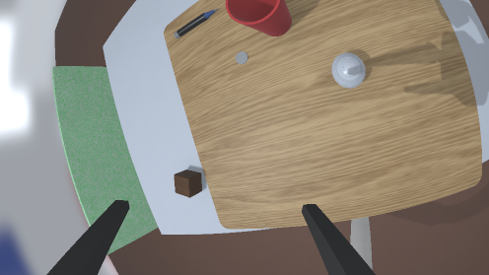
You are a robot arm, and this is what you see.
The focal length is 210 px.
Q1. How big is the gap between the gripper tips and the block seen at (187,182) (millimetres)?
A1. 276 mm

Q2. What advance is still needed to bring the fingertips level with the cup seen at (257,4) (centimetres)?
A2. 21.3 cm

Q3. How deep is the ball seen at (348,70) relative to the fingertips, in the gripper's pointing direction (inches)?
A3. 5.0 in

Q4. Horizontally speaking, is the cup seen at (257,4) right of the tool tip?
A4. yes

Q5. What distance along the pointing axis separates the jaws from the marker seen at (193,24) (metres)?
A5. 0.297 m

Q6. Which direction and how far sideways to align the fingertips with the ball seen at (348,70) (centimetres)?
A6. 14.3 cm to the right

